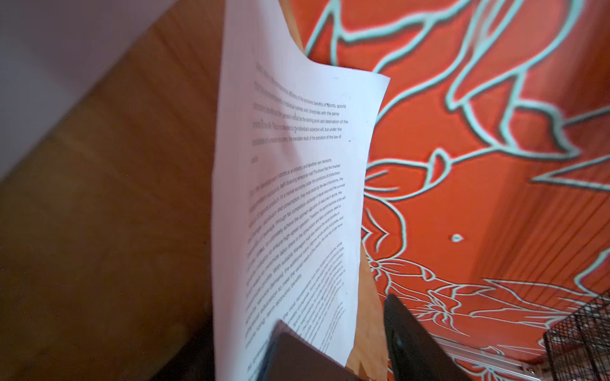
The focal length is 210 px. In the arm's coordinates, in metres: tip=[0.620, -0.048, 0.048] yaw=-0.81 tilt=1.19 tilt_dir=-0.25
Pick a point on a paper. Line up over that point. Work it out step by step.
Paper: pixel (297, 109)
Going straight down, the gripper lands at: (256, 294)
Error right in the image ≈ 0.032 m
Error up in the image ≈ 0.097 m
Image right, in the arm's axes = (cos(yaw), sin(yaw)) = (cos(-0.81), sin(-0.81)) = (0.689, -0.724)
Image up, in the arm's axes = (-sin(yaw), cos(yaw)) = (0.724, 0.689)
Move = error right × image right + error up × image up = 0.032 × (0.689, -0.724) + 0.097 × (0.724, 0.689) = (0.092, 0.044) m
Goal = tip + move = (0.620, -0.048) + (0.092, 0.044) = (0.712, -0.004) m
Distance to move = √(0.092² + 0.044²) = 0.102 m
Lined up already (within 0.02 m)? 0.102 ≥ 0.02, so no
